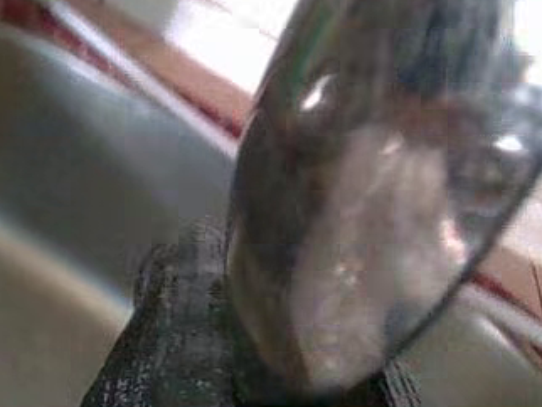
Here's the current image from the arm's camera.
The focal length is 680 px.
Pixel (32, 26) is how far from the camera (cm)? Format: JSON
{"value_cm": 38.6}
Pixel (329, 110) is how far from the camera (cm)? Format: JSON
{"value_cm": 6.8}
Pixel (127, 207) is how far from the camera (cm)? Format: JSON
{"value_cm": 40.2}
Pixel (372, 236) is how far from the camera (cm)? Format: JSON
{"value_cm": 6.4}
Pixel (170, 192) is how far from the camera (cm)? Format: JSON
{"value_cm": 39.2}
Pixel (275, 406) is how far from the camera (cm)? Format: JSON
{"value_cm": 6.4}
